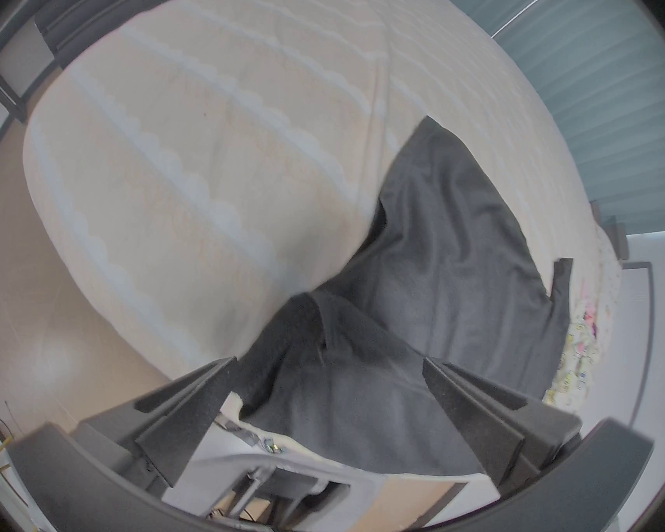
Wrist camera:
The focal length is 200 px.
Input: Tell me the distance from the viewpoint to the surface at (x=353, y=89). Measure in meters. Tell me briefly.
Output: Estimated at 0.146 metres.
Input: How far back from the lens is the surface at (x=205, y=284)? Measure in meters. Answer in a sentence.
Output: The surface at (x=205, y=284) sits about 0.108 metres away.
Input: Can you tell how far the surface at (x=148, y=322) is from the camera? Measure in meters. Tell me briefly.
Output: Somewhere near 0.097 metres.
